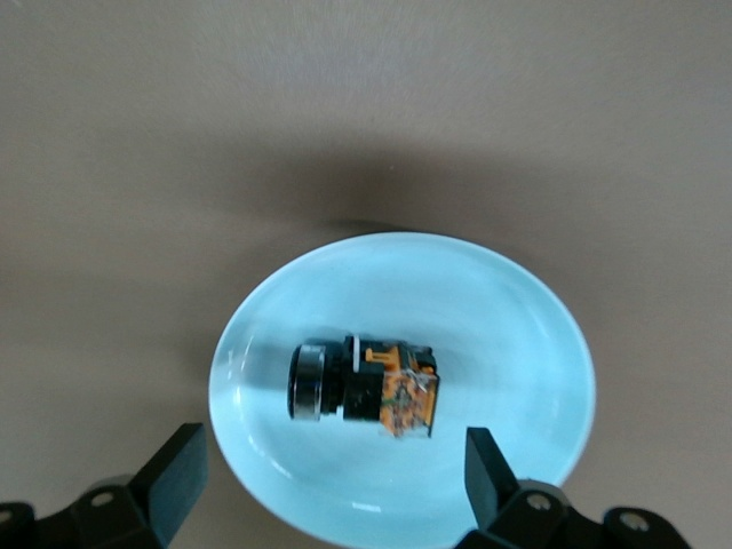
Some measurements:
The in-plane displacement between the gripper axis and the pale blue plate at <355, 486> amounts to 4 mm to the right and 69 mm down.
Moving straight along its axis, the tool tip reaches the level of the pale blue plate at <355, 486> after 78 mm.
